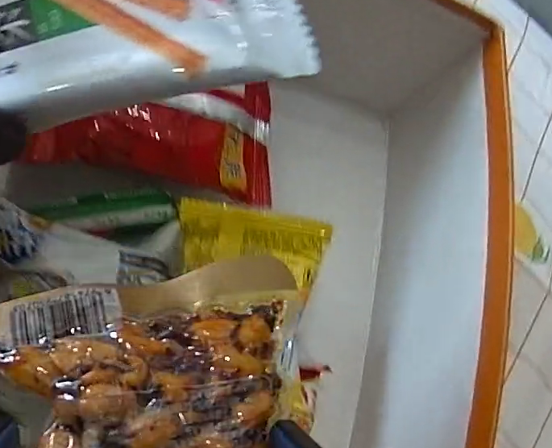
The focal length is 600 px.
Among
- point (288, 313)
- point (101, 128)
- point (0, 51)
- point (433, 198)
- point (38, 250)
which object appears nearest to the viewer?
point (0, 51)

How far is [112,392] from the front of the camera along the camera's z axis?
12.0 centimetres

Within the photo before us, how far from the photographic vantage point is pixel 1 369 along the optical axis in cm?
12.3

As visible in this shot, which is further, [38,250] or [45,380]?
[38,250]

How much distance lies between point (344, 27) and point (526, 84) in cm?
20.1

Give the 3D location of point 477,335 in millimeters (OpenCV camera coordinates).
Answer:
(85, 44, 239)

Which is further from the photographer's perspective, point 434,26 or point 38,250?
point 434,26

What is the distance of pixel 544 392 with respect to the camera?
33.8 centimetres

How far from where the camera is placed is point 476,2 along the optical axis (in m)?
0.40

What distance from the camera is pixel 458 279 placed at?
0.848 ft

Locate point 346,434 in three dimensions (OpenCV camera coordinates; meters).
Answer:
(0.036, 0.100, 0.278)

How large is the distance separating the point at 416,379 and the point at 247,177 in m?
0.12

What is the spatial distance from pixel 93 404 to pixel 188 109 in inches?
5.95

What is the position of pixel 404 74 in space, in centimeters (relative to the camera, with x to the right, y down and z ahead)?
(6.6, -7.5, 29.5)

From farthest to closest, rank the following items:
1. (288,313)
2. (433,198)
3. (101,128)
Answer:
(433,198) → (101,128) → (288,313)

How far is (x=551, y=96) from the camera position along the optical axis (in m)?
0.41

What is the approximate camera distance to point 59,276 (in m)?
0.20

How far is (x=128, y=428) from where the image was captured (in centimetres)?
11.7

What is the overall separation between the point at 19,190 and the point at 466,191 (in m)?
0.19

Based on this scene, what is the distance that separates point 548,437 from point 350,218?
188 mm

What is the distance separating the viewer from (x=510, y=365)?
330 mm

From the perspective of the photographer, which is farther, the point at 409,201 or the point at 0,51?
the point at 409,201

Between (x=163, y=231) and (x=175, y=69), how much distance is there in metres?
0.14
